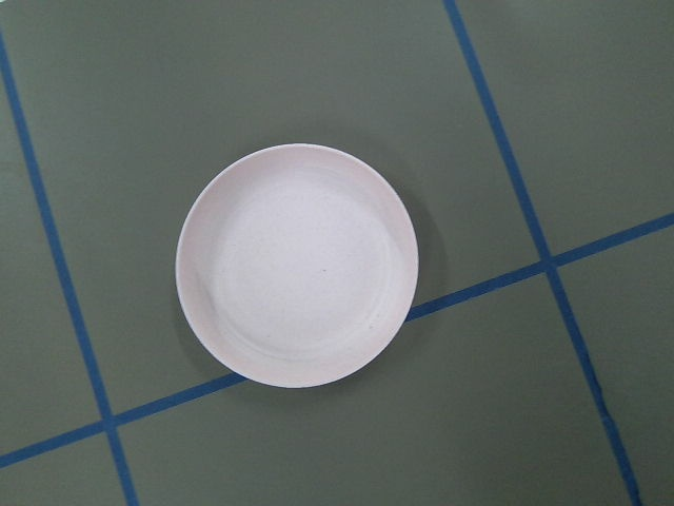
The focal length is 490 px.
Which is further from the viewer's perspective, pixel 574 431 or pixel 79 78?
pixel 79 78

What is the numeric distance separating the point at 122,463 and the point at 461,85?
1.463 ft

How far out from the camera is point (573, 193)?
1.400 ft

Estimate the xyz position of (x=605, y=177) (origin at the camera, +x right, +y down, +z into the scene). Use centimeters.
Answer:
(23.4, -6.8, 42.7)

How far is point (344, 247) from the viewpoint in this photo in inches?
16.73

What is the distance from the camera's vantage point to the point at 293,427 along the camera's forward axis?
421mm

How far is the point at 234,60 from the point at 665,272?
0.423 metres

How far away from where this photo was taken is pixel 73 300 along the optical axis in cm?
43.5

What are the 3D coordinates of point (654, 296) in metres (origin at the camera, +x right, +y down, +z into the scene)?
(0.273, 0.036, 0.419)

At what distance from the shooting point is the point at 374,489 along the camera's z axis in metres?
0.416

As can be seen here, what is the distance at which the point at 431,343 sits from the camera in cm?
42.2

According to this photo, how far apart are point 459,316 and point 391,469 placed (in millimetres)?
143

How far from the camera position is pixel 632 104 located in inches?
16.94

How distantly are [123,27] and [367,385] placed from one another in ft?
1.289

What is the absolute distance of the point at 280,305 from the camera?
423 millimetres

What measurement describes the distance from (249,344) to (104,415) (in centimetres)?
14.4

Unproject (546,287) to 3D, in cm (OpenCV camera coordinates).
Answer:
(18.0, 2.8, 42.2)

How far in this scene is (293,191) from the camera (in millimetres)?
429

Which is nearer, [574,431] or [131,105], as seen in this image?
[574,431]

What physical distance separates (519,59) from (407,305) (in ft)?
0.797

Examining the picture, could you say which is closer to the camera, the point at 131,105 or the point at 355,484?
the point at 355,484
